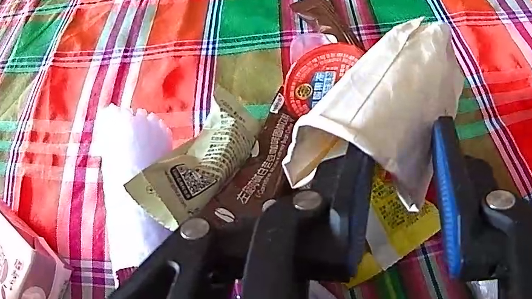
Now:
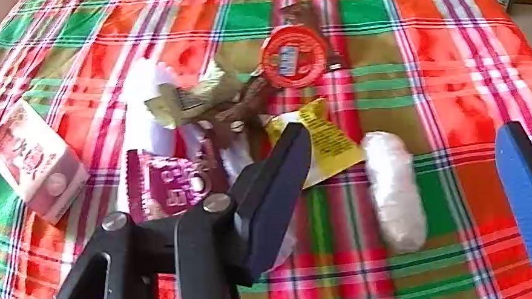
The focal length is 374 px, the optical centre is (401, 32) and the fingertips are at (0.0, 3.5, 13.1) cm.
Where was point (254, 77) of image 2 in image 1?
[275, 114]
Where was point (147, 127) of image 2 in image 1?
[136, 222]
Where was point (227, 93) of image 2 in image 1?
[243, 150]
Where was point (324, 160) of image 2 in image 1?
[395, 235]
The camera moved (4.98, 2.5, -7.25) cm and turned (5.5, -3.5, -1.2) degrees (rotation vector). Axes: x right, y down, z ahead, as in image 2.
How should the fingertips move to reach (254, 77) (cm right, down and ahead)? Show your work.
Match in image 1: (275, 114)
Lens distortion: small
Without the rotation = (275, 114) rotated by (-5.5, 3.5, 1.2) degrees = (295, 148)
Disparity in y = 148 − 77 = 71 px
Pixels from centre = 148 − 32 = 116 px
Depth = (focal length × move down − pixels from centre × move ahead) ÷ disparity = (374 × 2.5 − 116 × (-7.25)) ÷ 71 = (935 − (-841)) ÷ 71 = 1776 ÷ 71 = 25.0 cm
Right of the camera ≈ -10.5 cm
Down from the camera ≈ 3.2 cm
Offset = (right, down, depth) − fingertips = (-10.5, 3.2, 25.0) − (0.0, 3.5, 13.1) = (-10.5, -0.3, 11.9) cm
Would the fingertips close on that exact spot? no
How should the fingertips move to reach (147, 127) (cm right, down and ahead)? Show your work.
Match in image 1: (136, 222)
Lens distortion: too large to triangulate
Depth ≈ 16.8 cm
Right of the camera ≈ -14.2 cm
Down from the camera ≈ 5.3 cm
Offset = (right, down, depth) − fingertips = (-14.2, 5.3, 16.8) − (0.0, 3.5, 13.1) = (-14.2, 1.8, 3.7) cm
Would the fingertips close on that exact spot? no
